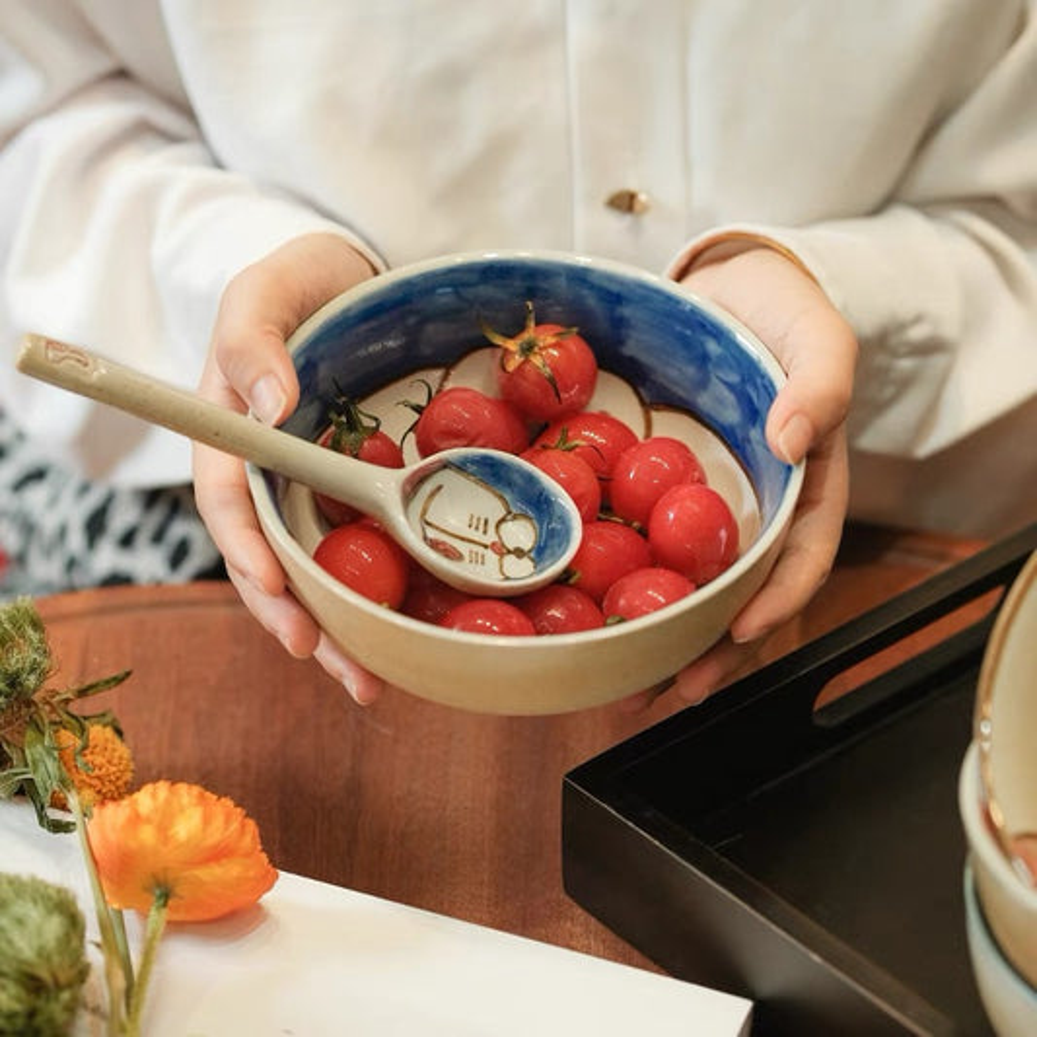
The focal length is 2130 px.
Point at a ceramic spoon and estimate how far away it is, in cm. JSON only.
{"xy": [411, 502], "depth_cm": 58.1}
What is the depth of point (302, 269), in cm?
63.0
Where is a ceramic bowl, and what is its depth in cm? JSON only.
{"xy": [635, 382], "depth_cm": 63.2}
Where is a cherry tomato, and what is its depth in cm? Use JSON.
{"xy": [355, 444], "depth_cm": 59.5}
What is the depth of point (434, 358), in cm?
62.7
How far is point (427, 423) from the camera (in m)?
0.607
